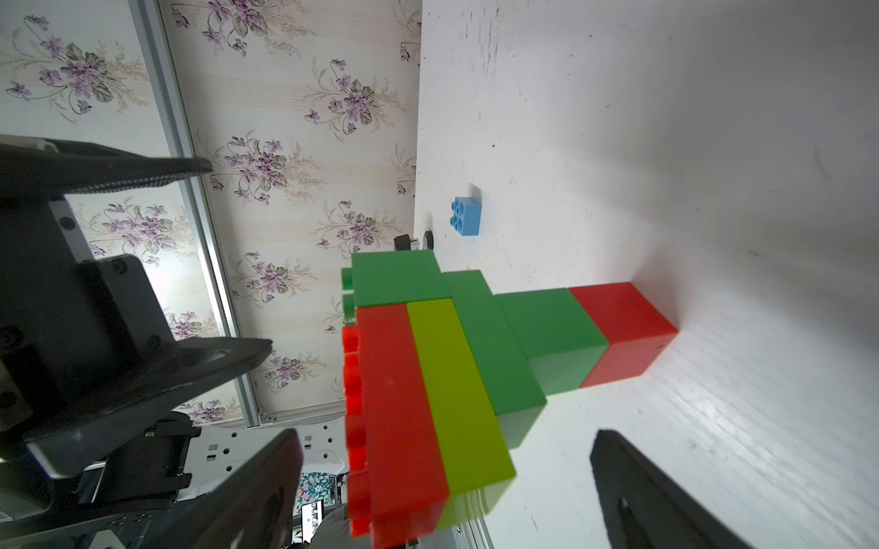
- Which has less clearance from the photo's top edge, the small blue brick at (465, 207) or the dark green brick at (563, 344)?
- The small blue brick
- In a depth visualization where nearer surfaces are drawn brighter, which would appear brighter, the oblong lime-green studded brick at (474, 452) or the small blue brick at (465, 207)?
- The oblong lime-green studded brick
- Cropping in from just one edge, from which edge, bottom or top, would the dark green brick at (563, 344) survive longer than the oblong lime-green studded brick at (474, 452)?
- Bottom
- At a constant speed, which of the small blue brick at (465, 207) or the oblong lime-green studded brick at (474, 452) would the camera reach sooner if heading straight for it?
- The oblong lime-green studded brick
